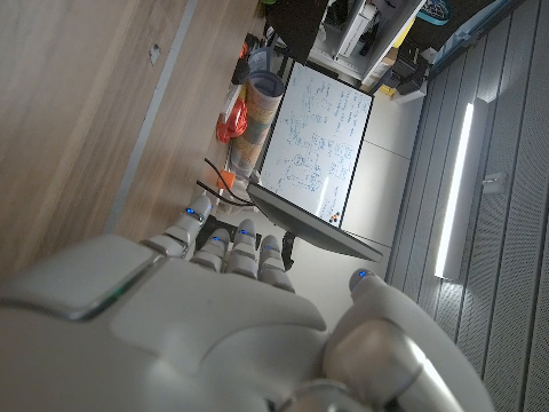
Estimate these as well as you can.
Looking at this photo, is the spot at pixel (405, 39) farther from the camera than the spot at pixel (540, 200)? yes
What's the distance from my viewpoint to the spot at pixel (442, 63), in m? 2.36 metres
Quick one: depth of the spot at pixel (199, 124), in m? 0.42 metres
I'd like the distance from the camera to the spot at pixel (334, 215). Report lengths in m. 2.07 metres
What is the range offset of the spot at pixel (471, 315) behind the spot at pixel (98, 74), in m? 1.23 metres
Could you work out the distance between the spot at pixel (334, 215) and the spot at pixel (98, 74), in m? 2.00 metres
